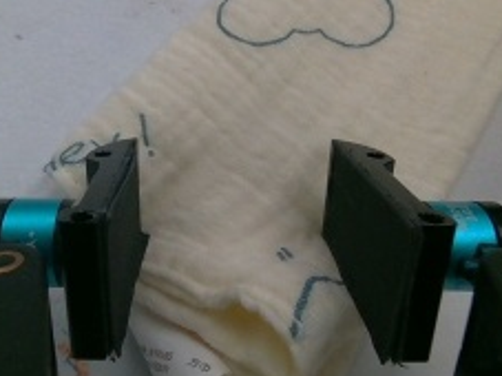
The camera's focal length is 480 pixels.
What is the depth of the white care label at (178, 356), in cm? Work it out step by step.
Actual size ~ 1.0 cm
Endpoints: (150, 370), (202, 345)
Apparent size = sqrt((202 - 150)**2 + (370 - 345)**2) = 58 px
Distance = focal length * actual size / apparent size = 480 * 1.0 / 58 = 8.3 cm
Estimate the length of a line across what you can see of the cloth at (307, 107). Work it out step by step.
Actual size ~ 7.6 cm
Endpoints: (177, 33), (448, 187)
Apparent size = sqrt((448 - 177)**2 + (187 - 33)**2) = 312 px
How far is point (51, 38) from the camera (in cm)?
14.4
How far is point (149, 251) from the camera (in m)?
0.094
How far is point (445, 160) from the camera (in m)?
0.112
